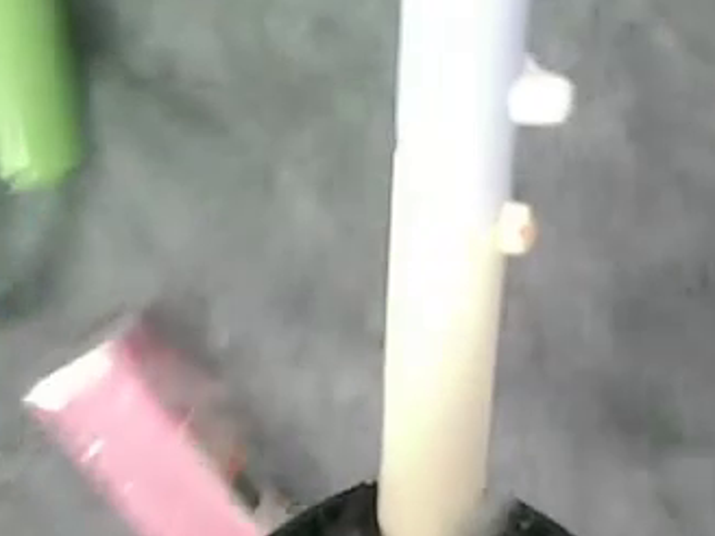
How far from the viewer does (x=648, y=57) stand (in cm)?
14.3

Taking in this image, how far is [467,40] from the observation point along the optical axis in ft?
0.336

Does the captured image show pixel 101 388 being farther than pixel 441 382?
Yes

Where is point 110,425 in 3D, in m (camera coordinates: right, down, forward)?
(-0.037, 0.024, 0.155)

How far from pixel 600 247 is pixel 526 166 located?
0.017 meters

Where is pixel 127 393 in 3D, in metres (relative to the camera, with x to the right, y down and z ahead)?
(-0.034, 0.019, 0.153)

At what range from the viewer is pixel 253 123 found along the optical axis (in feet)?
0.501

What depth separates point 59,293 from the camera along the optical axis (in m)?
0.165

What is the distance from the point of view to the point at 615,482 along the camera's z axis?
164 mm

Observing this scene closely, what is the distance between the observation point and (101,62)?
15.3 centimetres

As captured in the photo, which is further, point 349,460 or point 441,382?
point 349,460

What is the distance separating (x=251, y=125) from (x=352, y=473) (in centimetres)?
6.0

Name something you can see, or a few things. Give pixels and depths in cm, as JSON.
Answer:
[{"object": "pink eraser", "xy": [149, 465], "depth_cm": 15.7}, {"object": "white pen", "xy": [456, 171], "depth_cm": 10.5}]

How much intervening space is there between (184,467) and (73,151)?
50 millimetres

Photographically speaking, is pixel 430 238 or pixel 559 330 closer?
pixel 430 238

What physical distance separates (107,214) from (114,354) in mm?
23

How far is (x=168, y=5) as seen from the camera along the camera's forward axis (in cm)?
14.9

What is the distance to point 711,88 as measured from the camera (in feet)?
0.470
